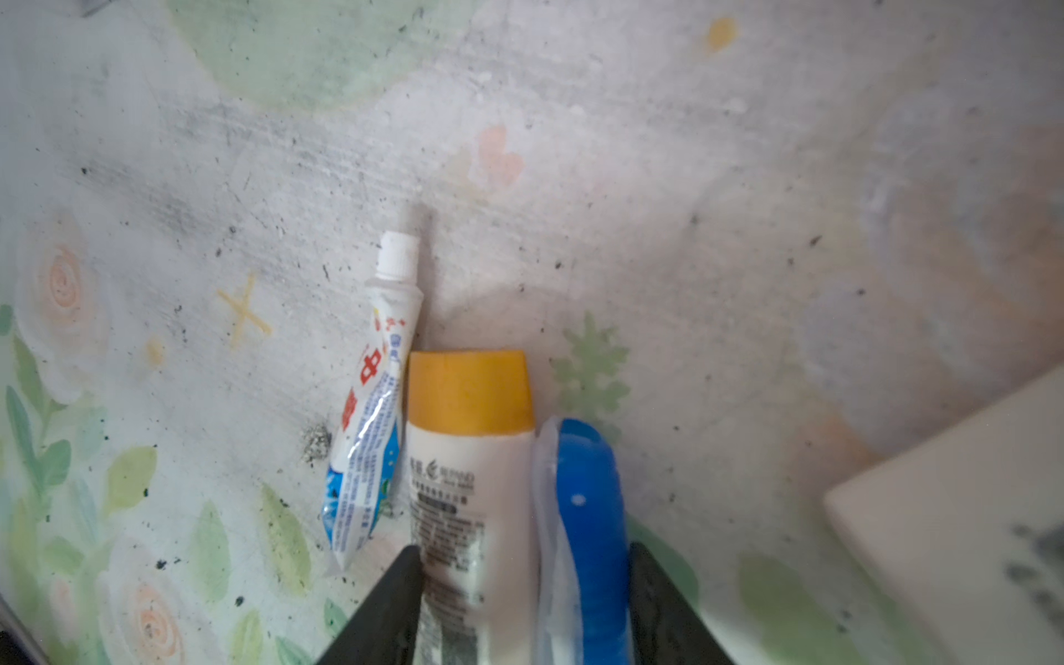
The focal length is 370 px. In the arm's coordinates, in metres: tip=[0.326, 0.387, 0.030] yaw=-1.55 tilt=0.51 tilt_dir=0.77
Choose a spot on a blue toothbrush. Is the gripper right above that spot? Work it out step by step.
Blue toothbrush: pixel (588, 489)
Going straight down, the gripper lands at: (524, 560)
Offset right in the picture ≈ 0.016 m
Offset up in the picture ≈ 0.022 m
Picture right, in the arm's axes = (cos(yaw), sin(yaw)) = (cos(-1.55), sin(-1.55)) = (0.021, -1.000)
Picture up, in the arm's axes = (-sin(yaw), cos(yaw)) = (1.000, 0.021)
Move = offset right × picture right + offset up × picture up = 0.016 × (0.021, -1.000) + 0.022 × (1.000, 0.021) = (0.022, -0.016) m
New position = tip + move = (0.326, 0.387) + (0.022, -0.016) = (0.348, 0.371) m
Distance to move = √(0.022² + (-0.016)²) = 0.027 m
Lined up (within 0.02 m)? 0.027 ≥ 0.02, so no
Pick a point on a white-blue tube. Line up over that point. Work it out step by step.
White-blue tube: pixel (374, 414)
Going straight down, the gripper lands at: (524, 560)
Offset right in the picture ≈ -0.050 m
Offset up in the picture ≈ 0.029 m
Picture right, in the arm's axes = (cos(yaw), sin(yaw)) = (cos(-1.55), sin(-1.55)) = (0.021, -1.000)
Picture up, in the arm's axes = (-sin(yaw), cos(yaw)) = (1.000, 0.021)
Move = offset right × picture right + offset up × picture up = -0.050 × (0.021, -1.000) + 0.029 × (1.000, 0.021) = (0.028, 0.051) m
New position = tip + move = (0.326, 0.387) + (0.028, 0.051) = (0.354, 0.438) m
Distance to move = √(0.028² + 0.051²) = 0.058 m
Lined up to begin with (within 0.02 m)? 0.058 ≥ 0.02, so no
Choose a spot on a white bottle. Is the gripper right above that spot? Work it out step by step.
White bottle: pixel (466, 460)
Going straight down, the gripper lands at: (524, 560)
Offset right in the picture ≈ -0.010 m
Offset up in the picture ≈ 0.027 m
Picture right, in the arm's axes = (cos(yaw), sin(yaw)) = (cos(-1.55), sin(-1.55)) = (0.021, -1.000)
Picture up, in the arm's axes = (-sin(yaw), cos(yaw)) = (1.000, 0.021)
Move = offset right × picture right + offset up × picture up = -0.010 × (0.021, -1.000) + 0.027 × (1.000, 0.021) = (0.027, 0.011) m
New position = tip + move = (0.326, 0.387) + (0.027, 0.011) = (0.353, 0.398) m
Distance to move = √(0.027² + 0.011²) = 0.029 m
Lined up (within 0.02 m)? 0.029 ≥ 0.02, so no
